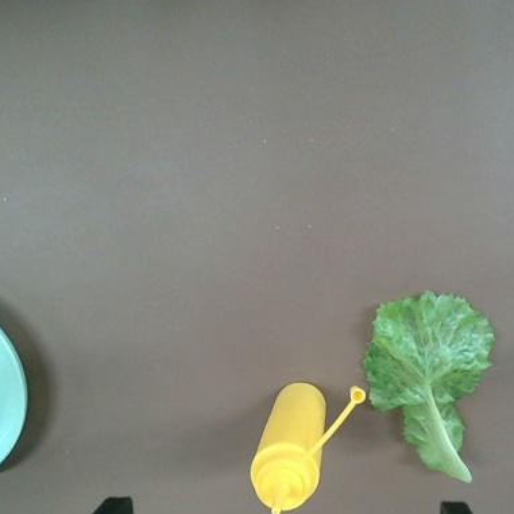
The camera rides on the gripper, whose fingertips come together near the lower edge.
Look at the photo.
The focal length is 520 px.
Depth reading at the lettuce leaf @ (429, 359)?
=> 0.459 m.
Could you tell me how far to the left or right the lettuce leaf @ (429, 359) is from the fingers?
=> For the lettuce leaf @ (429, 359): 0.105 m to the right.
